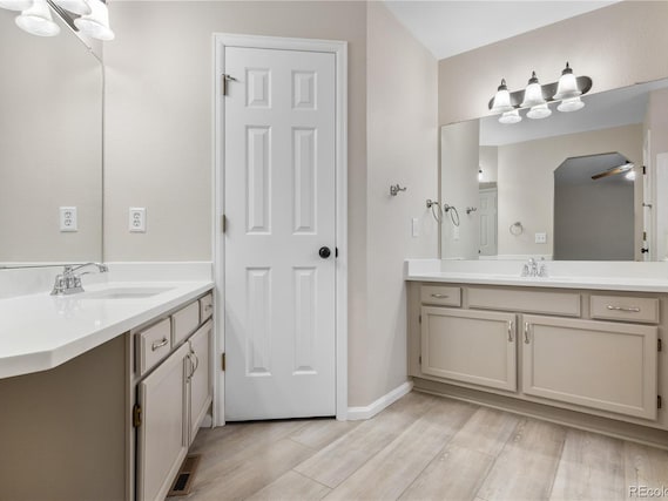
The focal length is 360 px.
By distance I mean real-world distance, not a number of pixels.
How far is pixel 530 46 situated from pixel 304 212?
1955 millimetres

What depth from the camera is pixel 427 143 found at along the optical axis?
2657 millimetres

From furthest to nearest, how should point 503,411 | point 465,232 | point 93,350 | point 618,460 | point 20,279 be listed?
point 465,232 > point 503,411 > point 618,460 > point 20,279 > point 93,350

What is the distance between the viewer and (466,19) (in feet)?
7.69

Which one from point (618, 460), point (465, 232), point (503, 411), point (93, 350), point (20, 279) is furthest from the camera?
point (465, 232)

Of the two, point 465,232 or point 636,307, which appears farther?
point 465,232

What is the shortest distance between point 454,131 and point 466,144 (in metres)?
0.13

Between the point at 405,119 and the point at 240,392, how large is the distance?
198 centimetres

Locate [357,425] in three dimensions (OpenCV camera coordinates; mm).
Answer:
(128, 952, 1953)

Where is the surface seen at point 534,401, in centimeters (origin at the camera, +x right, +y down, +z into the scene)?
(114, 86, 205)

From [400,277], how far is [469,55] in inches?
68.5

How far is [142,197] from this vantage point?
6.08 feet

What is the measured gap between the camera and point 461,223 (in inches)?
105

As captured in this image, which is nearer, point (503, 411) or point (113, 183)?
point (113, 183)

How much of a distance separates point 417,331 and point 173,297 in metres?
1.66

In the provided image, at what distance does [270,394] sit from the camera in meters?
1.96

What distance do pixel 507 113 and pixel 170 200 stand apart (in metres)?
2.25

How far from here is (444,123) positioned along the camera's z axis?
9.02 ft

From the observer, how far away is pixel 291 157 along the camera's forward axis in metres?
1.96

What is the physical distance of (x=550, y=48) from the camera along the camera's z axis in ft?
7.81

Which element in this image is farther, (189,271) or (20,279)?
(189,271)

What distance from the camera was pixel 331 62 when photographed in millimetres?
1988

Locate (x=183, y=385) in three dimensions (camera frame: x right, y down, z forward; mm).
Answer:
(-587, 528, 1393)
